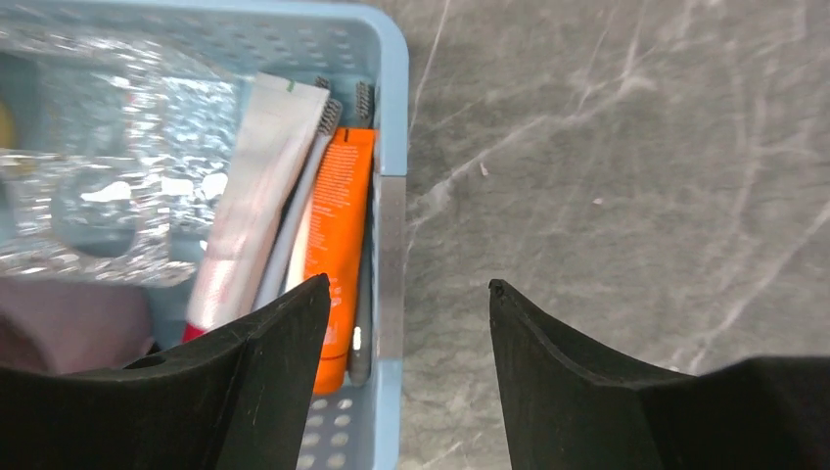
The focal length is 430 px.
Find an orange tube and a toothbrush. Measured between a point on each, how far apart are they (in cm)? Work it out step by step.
Orange tube: at (341, 185), depth ≈ 22.7 cm
Toothbrush: at (295, 225), depth ≈ 24.0 cm
Offset in the image plane ≈ 3.6 cm
Depth offset = 24.0 - 22.7 = 1.3 cm
Total distance = sqrt(offset in the image plane^2 + depth offset^2) = sqrt(3.6^2 + 1.3^2) = 3.8 cm
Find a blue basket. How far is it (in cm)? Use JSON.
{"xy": [341, 39], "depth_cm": 18.5}
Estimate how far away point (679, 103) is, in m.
0.267
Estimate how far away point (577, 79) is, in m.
0.258
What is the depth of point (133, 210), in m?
0.175
